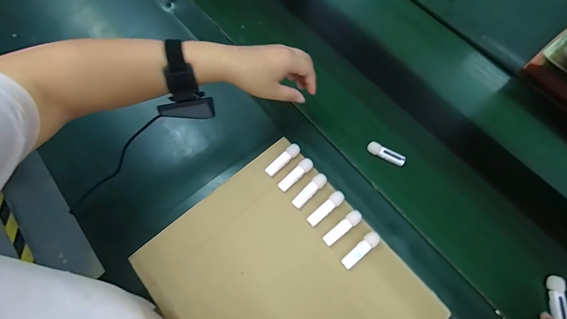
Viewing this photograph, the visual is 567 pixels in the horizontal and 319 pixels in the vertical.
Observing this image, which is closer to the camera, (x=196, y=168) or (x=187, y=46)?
(x=187, y=46)

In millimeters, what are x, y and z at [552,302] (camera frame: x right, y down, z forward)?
(388, 207, 412)

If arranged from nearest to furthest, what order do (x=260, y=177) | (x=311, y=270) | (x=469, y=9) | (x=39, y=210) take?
(x=311, y=270)
(x=260, y=177)
(x=469, y=9)
(x=39, y=210)

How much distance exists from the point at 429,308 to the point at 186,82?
0.44 m

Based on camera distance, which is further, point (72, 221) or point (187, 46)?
point (72, 221)

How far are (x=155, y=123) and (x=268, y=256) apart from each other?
284 millimetres

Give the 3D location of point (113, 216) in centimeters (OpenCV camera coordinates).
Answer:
(-29.4, 9.8, 49.3)

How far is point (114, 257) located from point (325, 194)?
0.38 metres

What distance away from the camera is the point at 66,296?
238 mm

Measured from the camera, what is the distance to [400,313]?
1.252ft

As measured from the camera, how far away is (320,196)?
1.450 feet

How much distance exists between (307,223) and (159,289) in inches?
8.98

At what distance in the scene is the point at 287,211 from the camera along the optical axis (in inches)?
17.15

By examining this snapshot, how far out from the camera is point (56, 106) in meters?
0.30

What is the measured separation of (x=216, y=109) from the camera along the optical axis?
19.64 inches

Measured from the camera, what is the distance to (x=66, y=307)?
234 mm

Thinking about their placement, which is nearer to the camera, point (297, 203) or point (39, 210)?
point (297, 203)

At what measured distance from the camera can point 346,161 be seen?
0.50 m

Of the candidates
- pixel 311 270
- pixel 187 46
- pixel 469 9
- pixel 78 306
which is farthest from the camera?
pixel 469 9

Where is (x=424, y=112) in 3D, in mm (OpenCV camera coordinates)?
(352, -117, 715)

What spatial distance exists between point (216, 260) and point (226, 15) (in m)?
0.50

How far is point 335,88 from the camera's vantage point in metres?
0.53

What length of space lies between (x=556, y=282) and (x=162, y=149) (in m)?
0.65
